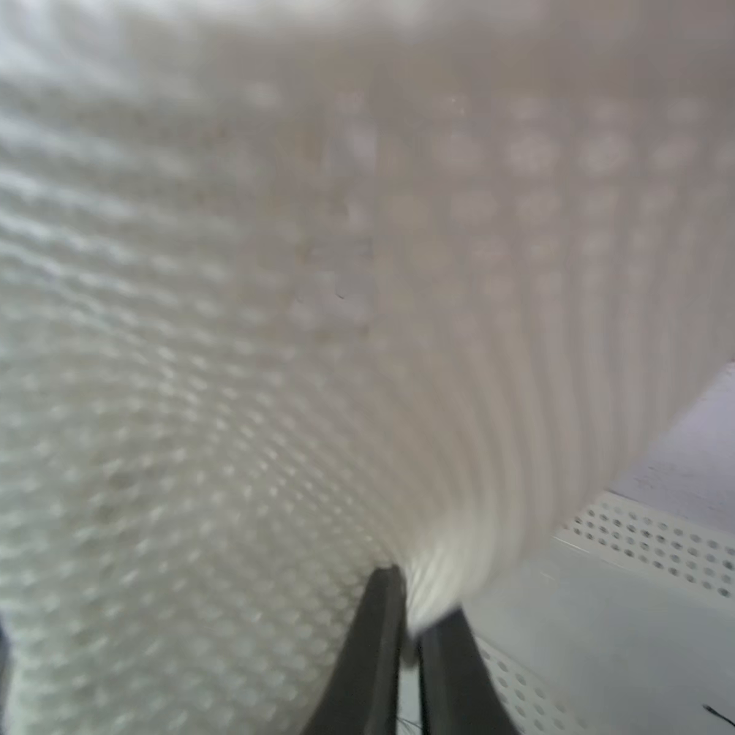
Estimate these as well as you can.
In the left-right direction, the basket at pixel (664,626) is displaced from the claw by 25.2 centimeters to the right.
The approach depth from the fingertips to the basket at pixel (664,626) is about 19.4 centimeters.
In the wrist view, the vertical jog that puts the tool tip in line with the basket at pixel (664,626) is 31.5 centimeters down.
